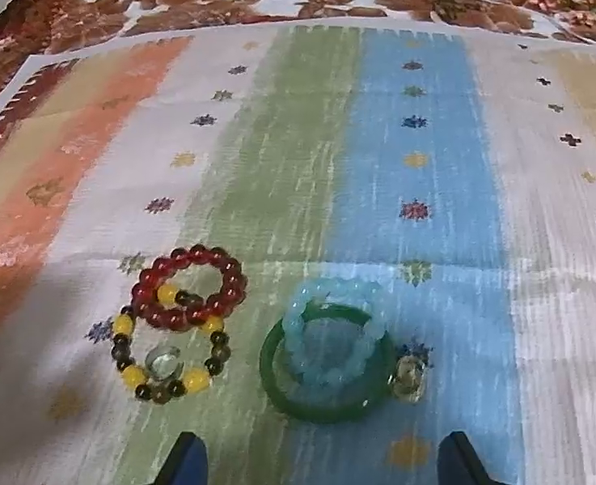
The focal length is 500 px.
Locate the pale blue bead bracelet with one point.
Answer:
[338,330]

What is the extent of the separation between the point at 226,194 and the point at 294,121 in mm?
109

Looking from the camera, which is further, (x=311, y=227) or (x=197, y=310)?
(x=311, y=227)

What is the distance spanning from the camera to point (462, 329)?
0.266 m

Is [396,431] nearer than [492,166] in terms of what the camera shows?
Yes

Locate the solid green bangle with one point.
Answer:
(326, 379)

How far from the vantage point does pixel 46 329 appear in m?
0.299

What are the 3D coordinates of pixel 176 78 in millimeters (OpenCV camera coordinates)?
(-139, -192, 540)

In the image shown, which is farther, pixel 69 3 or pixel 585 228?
pixel 69 3

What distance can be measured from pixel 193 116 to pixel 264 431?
0.331 metres

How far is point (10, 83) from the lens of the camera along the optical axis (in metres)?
0.657

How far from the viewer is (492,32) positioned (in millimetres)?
577

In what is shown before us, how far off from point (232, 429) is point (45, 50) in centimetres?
75.5

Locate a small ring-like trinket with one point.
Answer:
(411,376)

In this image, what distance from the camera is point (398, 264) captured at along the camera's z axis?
0.304 meters

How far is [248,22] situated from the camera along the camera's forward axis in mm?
647

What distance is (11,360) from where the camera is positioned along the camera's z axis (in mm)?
283

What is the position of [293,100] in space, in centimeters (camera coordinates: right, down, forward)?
(-0.5, -13.7, 46.7)

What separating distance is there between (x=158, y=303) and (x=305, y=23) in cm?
46.5

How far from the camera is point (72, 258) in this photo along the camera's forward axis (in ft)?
1.137
